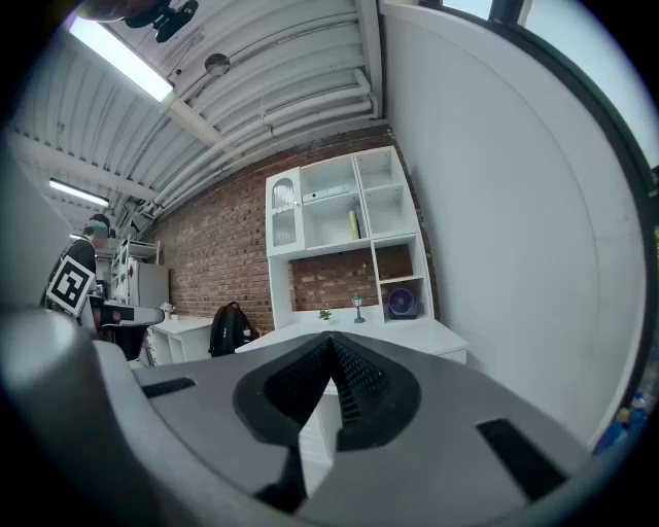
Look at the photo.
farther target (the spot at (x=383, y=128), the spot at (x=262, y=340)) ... spot at (x=383, y=128)
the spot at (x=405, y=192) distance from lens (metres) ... 0.910
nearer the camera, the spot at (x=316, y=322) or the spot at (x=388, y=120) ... spot at (x=316, y=322)
